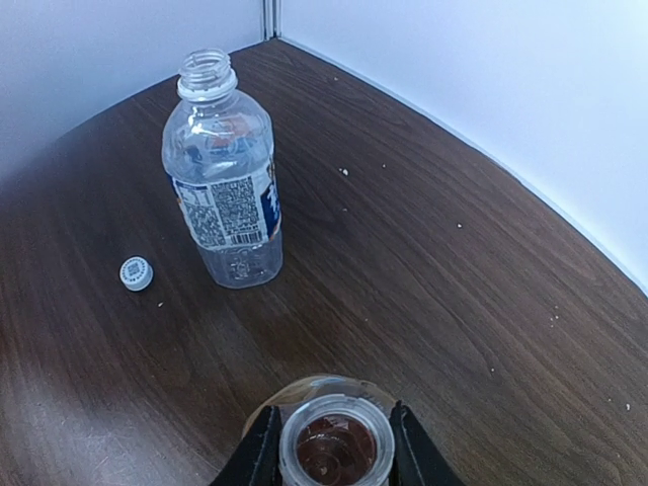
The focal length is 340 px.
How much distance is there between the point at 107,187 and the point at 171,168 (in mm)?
243

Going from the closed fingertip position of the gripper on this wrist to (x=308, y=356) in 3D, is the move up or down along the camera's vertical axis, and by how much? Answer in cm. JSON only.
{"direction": "down", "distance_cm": 3.7}

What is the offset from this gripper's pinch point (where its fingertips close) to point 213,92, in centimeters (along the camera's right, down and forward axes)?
(-5.9, -12.8, 6.2)

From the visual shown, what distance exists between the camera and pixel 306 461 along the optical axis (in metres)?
0.078

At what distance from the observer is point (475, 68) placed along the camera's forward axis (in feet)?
1.256

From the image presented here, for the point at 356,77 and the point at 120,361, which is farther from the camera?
the point at 356,77

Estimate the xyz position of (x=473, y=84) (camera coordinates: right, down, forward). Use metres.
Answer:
(0.193, -0.209, 0.400)

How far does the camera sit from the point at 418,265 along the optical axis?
31.7cm

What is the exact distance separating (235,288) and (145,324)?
8.8cm

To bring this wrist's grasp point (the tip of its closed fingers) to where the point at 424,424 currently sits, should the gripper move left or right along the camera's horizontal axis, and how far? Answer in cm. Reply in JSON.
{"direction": "right", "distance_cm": 7.3}

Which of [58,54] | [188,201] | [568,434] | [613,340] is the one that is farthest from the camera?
[58,54]

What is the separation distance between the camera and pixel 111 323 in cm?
26.0

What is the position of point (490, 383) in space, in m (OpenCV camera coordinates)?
(0.138, 0.122, 0.255)

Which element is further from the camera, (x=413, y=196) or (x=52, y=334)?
(x=413, y=196)

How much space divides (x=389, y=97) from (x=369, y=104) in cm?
4.0

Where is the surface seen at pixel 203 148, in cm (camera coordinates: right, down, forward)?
(-6.7, -4.9, 17.0)

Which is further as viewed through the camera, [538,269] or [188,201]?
[538,269]

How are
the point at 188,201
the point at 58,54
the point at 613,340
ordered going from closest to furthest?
the point at 188,201
the point at 613,340
the point at 58,54

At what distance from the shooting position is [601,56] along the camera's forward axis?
250 millimetres

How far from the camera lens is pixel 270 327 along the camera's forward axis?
274 mm

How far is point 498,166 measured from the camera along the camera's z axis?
1.351 ft

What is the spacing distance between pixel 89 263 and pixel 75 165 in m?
0.175

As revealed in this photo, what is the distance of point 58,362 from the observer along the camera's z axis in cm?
23.1

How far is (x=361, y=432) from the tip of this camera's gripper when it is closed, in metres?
0.013

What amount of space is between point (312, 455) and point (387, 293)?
227 millimetres

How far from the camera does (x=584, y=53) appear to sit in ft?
0.868

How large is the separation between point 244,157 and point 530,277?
304mm
